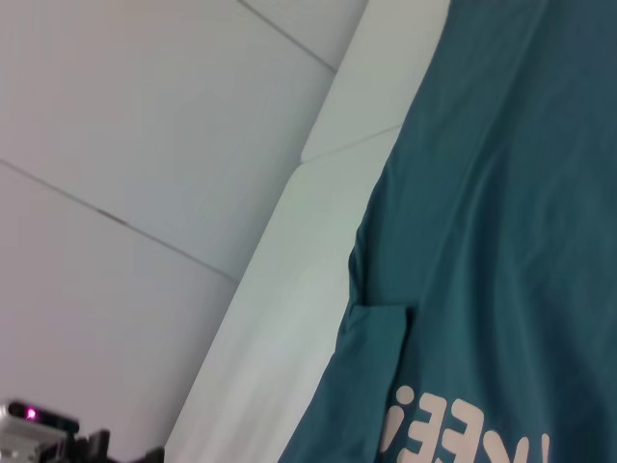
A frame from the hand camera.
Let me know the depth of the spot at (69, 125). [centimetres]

85.6

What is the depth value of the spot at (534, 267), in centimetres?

39.0

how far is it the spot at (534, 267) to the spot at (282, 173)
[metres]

0.641

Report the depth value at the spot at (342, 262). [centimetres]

64.1

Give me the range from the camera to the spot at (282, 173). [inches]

38.8

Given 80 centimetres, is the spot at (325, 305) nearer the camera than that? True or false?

True.

